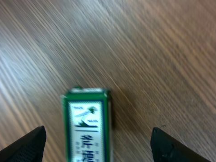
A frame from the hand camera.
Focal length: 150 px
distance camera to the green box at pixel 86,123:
10 cm.
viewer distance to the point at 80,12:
13 cm.
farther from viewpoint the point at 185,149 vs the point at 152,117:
The point at 152,117.
